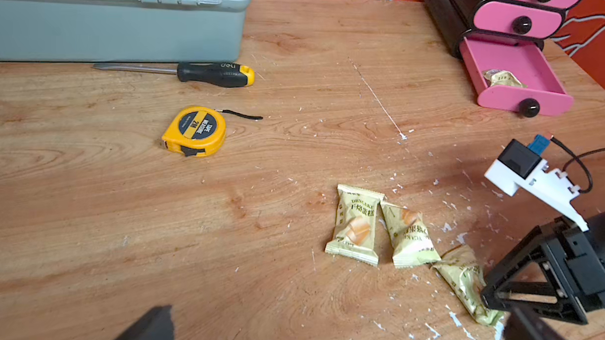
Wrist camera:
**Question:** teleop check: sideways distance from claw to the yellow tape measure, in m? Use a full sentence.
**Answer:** To line the gripper up with the yellow tape measure, it needs to move 0.15 meters to the left.

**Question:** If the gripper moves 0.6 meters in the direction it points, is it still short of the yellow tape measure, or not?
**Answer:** Nope.

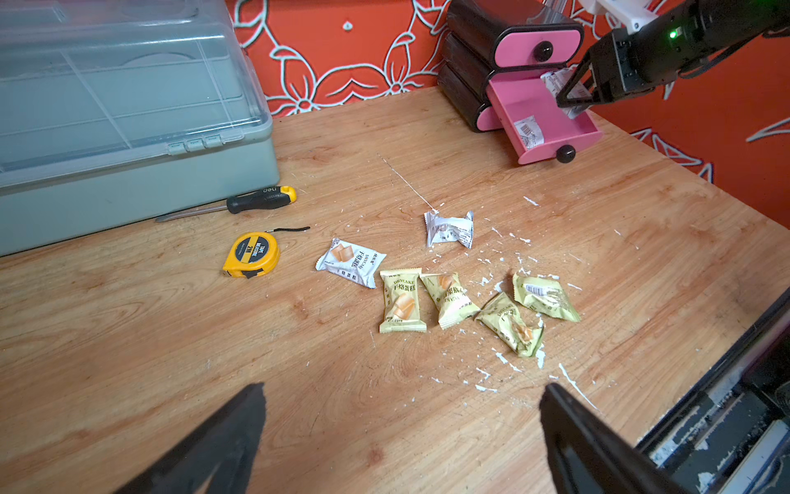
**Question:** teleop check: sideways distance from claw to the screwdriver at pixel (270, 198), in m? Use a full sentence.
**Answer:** To line the gripper up with the screwdriver, it needs to move 0.19 meters to the left.

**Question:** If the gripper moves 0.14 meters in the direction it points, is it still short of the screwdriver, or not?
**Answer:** Yep.

